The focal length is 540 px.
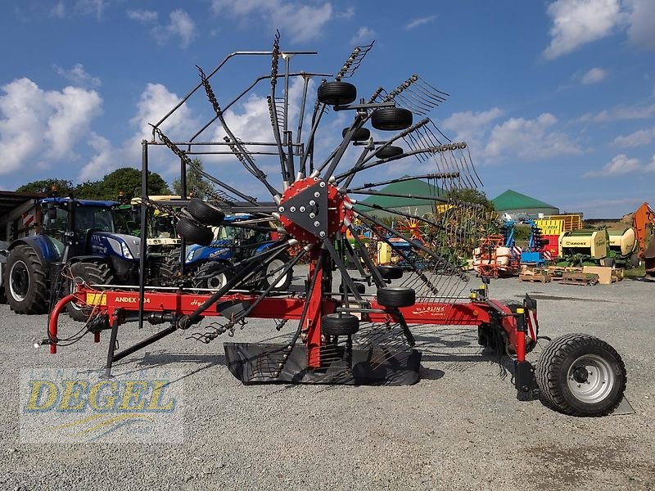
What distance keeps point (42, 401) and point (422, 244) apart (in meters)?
3.83

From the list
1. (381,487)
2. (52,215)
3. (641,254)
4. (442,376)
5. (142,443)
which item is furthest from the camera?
(641,254)

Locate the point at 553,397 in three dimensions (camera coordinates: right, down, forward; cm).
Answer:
(190, 128, 456)

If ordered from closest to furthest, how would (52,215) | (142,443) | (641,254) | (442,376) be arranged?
(142,443)
(442,376)
(52,215)
(641,254)

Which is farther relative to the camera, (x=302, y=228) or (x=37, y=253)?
(x=37, y=253)

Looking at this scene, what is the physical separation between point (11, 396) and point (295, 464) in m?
3.00

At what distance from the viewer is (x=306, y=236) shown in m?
4.94

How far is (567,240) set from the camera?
60.8ft

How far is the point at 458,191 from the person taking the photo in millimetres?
4941

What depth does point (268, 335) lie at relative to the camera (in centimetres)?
827

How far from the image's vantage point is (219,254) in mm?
12625

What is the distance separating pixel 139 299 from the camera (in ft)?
17.5

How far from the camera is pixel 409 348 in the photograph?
6027 millimetres

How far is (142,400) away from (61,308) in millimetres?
1371

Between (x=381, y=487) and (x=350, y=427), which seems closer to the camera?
(x=381, y=487)

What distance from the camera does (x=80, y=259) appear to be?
9.71 meters

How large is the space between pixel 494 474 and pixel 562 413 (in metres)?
1.43

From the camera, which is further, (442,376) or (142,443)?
(442,376)

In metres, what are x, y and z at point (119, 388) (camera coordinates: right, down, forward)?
(-2.04, 1.40, 5.32)

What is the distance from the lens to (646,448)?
13.0ft

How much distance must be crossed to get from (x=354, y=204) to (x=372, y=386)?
1846 mm

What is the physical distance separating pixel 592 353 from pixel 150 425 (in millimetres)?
3745

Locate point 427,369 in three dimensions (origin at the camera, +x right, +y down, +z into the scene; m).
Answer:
(1.13, 1.39, 6.09)
